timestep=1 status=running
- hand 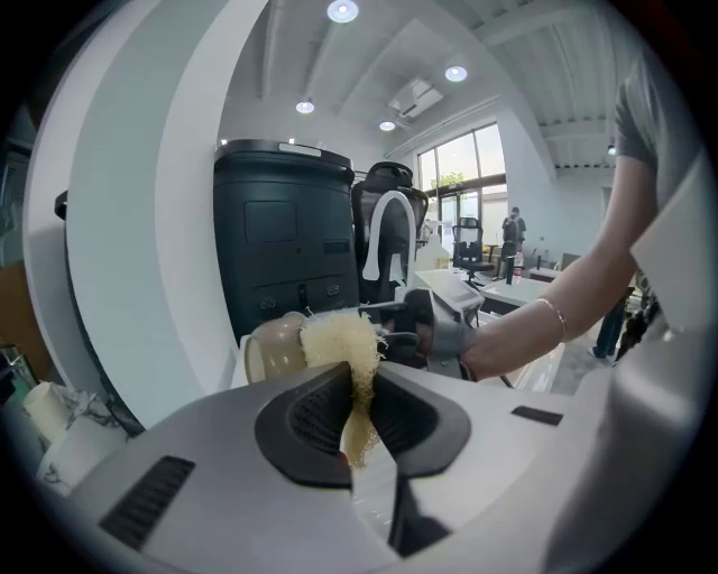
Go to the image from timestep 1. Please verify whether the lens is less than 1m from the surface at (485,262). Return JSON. {"estimate": false}
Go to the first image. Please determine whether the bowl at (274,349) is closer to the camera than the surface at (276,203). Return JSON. {"estimate": true}
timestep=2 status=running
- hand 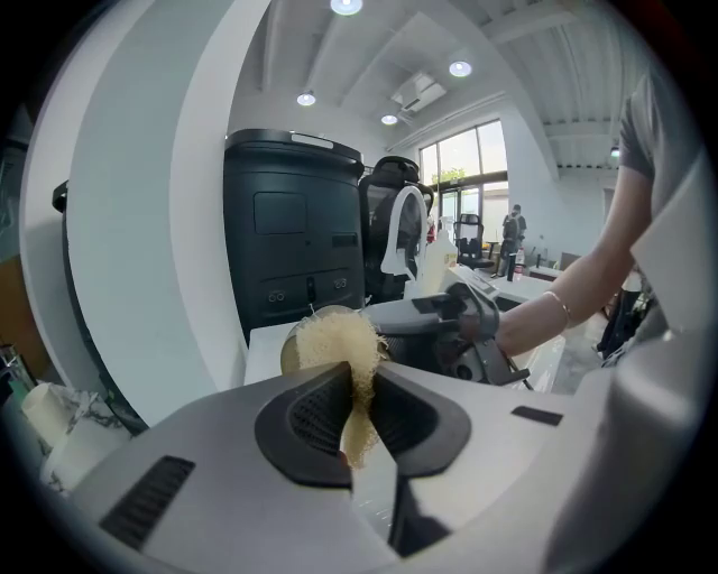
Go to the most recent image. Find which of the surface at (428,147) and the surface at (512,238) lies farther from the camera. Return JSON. {"estimate": "surface at (428,147)"}
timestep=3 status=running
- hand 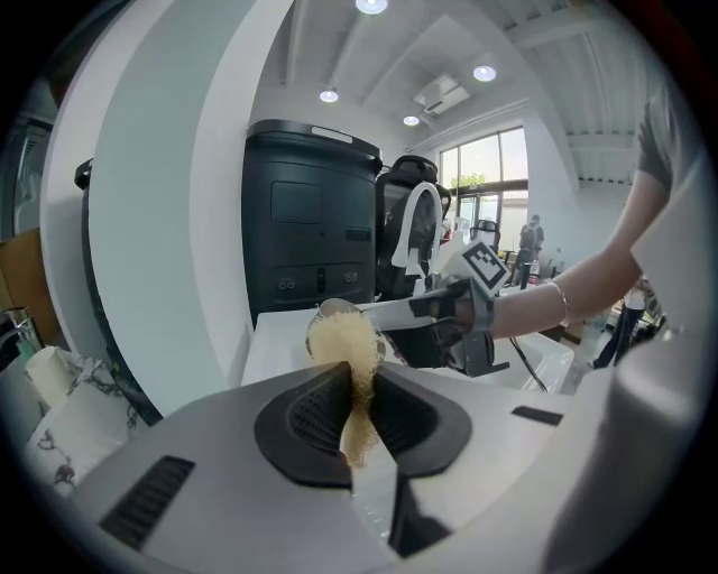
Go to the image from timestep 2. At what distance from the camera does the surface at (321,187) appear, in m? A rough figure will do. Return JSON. {"estimate_m": 0.5}
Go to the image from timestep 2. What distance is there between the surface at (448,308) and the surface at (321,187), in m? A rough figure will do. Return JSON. {"estimate_m": 0.5}
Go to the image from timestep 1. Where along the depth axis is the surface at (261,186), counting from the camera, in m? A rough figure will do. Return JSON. {"estimate_m": 0.4}
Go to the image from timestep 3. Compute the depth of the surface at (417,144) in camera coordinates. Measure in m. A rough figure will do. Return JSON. {"estimate_m": 4.8}
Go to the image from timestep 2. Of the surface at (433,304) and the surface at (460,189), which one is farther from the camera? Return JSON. {"estimate": "surface at (460,189)"}
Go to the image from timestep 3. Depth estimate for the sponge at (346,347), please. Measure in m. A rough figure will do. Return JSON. {"estimate_m": 0.1}
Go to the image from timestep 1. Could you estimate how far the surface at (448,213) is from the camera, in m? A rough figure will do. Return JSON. {"estimate_m": 4.7}
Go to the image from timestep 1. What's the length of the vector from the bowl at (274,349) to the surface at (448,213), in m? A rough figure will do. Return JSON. {"estimate_m": 5.9}
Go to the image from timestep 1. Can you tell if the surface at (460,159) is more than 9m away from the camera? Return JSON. {"estimate": false}
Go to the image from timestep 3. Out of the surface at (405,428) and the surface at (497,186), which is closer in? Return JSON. {"estimate": "surface at (405,428)"}
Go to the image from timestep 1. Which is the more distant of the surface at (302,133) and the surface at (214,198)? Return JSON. {"estimate": "surface at (302,133)"}
